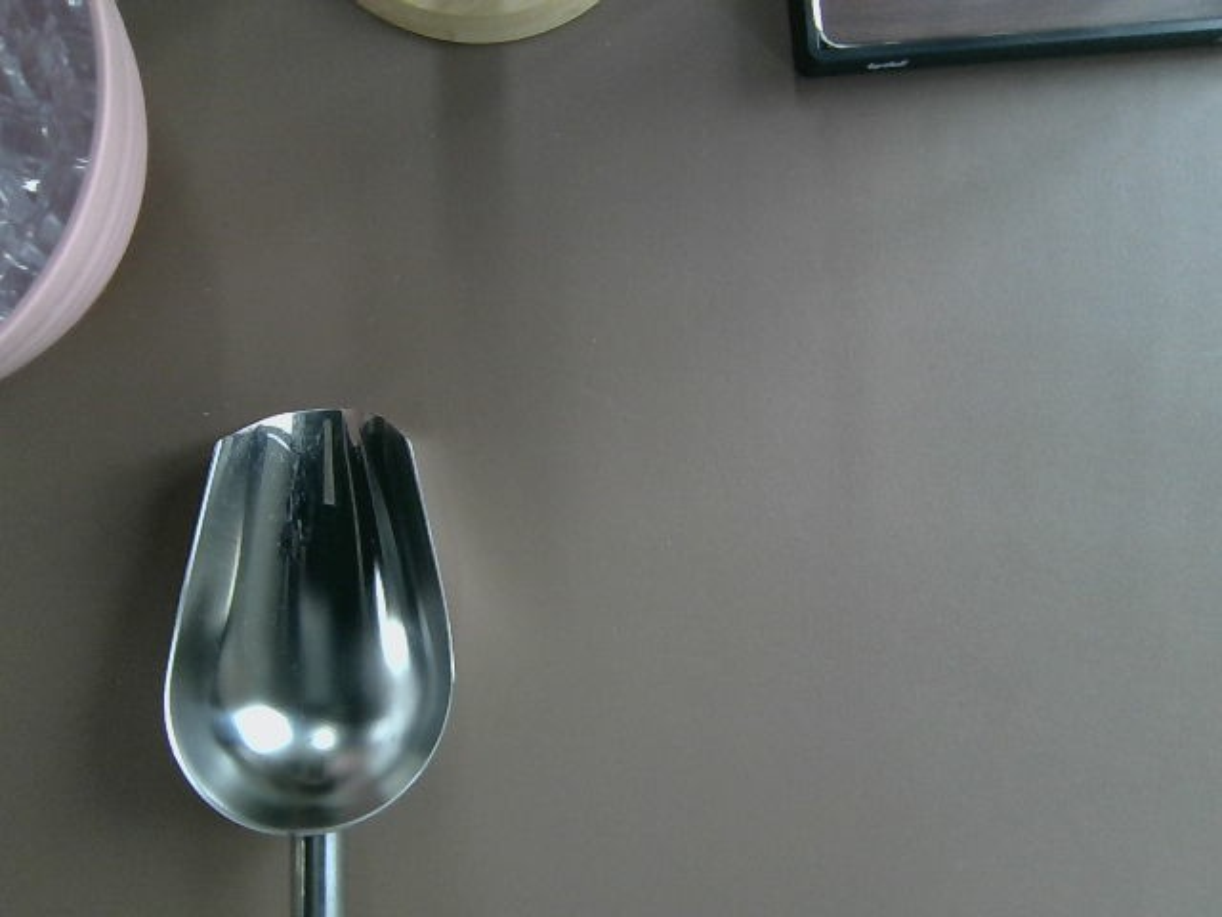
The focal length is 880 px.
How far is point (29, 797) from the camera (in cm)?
33.4
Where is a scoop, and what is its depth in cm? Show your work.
Position in the image: (312, 660)
Edge pixels: (281, 833), (357, 416)
Size in pixels = √((357 − 281)² + (833 − 416)²) = 424 px
Real size ≈ 14.8 cm
Depth = focal length × real size ÷ size in pixels = 880 × 14.8 ÷ 424 = 30.7 cm
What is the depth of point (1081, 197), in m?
0.36
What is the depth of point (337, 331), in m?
0.34
